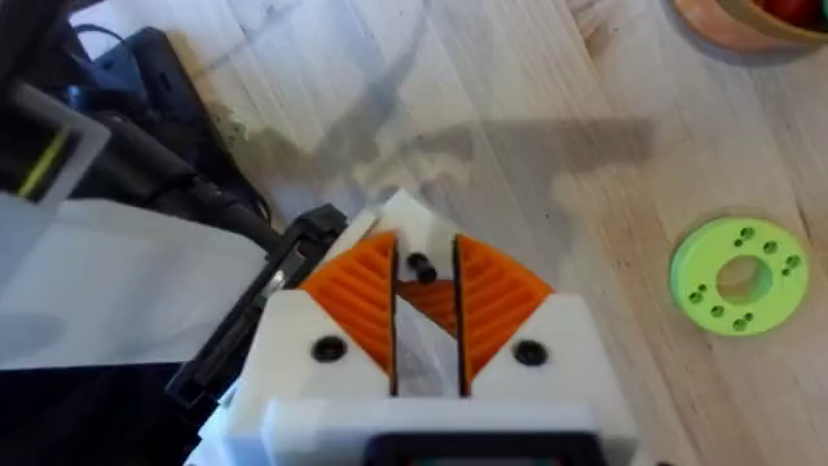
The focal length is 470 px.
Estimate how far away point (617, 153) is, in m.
0.357
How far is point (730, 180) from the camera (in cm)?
35.1
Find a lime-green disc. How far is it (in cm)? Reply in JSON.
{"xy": [740, 312], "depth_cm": 34.8}
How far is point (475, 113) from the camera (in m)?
0.363
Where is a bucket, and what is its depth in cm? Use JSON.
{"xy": [731, 21], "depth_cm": 26.5}
